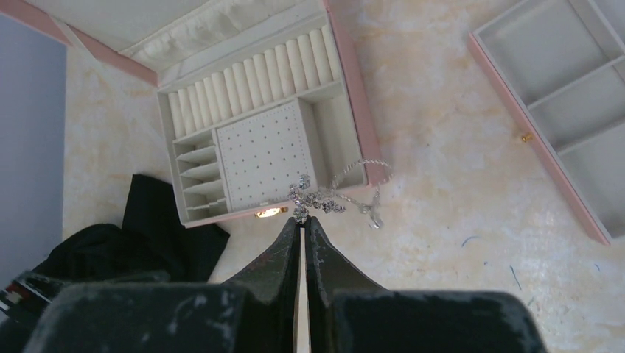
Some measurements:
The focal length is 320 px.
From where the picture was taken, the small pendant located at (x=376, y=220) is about 36.6cm away.
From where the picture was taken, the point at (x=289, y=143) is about 32.2cm away.
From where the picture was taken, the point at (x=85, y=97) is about 55.7cm away.
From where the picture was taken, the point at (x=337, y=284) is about 7.4cm away.
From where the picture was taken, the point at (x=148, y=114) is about 49.8cm away.
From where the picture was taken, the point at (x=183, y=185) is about 37.7cm away.
